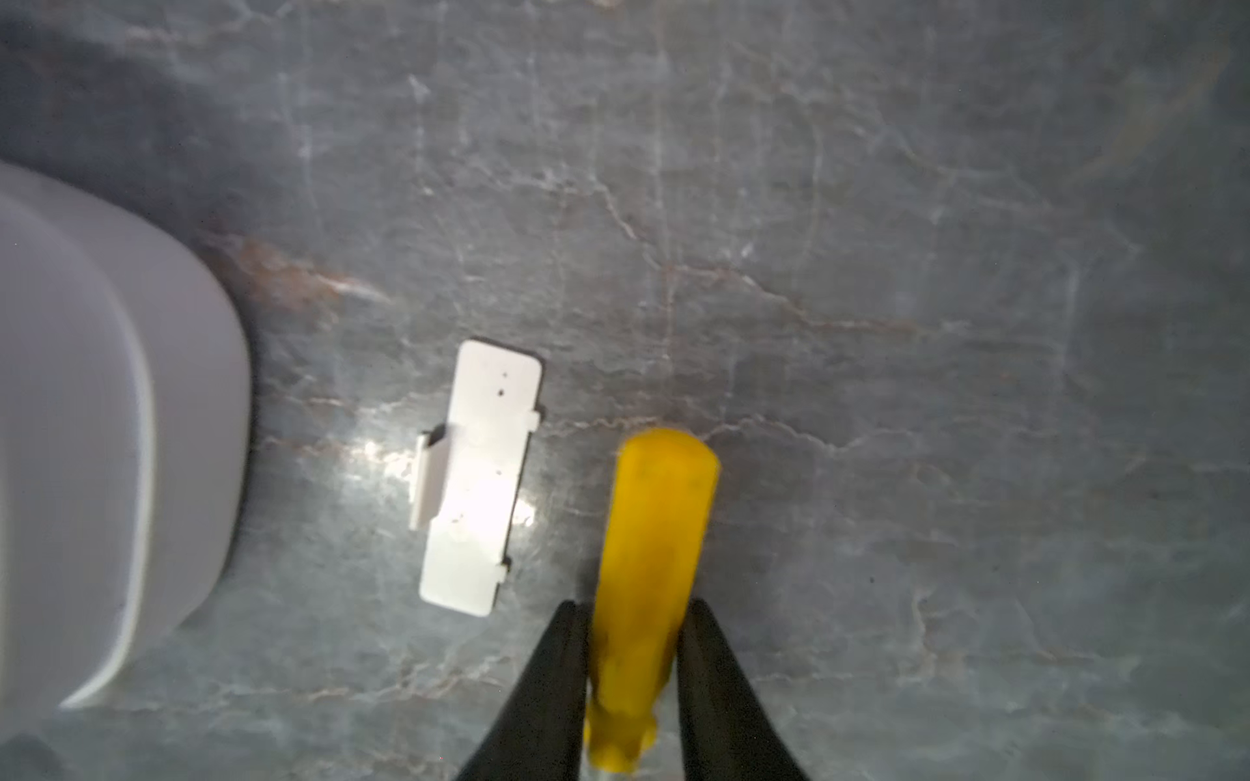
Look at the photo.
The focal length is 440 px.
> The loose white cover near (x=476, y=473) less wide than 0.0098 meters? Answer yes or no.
no
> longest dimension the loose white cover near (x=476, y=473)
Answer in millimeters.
59 millimeters
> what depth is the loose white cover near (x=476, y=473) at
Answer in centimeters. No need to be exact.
9 centimeters
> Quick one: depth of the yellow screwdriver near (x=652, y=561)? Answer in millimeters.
80 millimeters
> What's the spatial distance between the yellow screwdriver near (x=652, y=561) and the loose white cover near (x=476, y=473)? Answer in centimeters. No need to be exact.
4 centimeters
